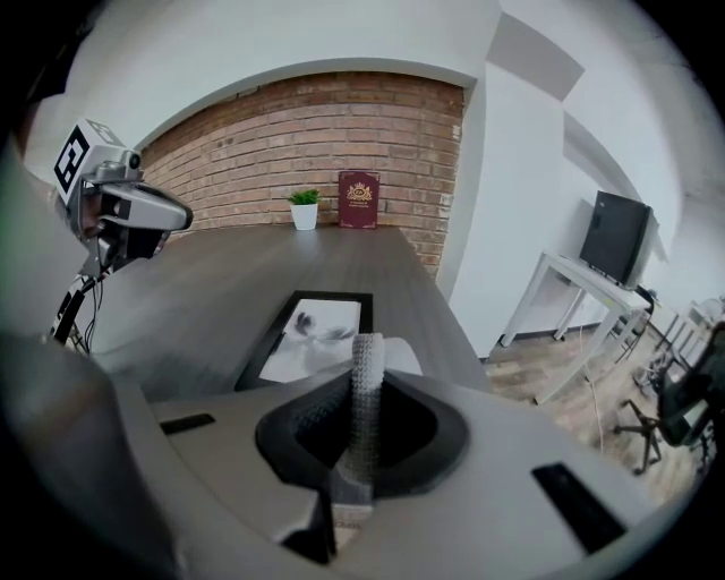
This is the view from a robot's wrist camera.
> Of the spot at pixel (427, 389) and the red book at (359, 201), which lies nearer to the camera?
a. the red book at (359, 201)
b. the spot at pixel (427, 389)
b
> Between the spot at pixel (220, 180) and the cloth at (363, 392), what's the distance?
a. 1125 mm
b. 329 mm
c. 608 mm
a
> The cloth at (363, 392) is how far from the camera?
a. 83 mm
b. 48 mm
a
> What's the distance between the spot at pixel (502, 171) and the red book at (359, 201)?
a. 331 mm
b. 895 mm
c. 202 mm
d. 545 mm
d
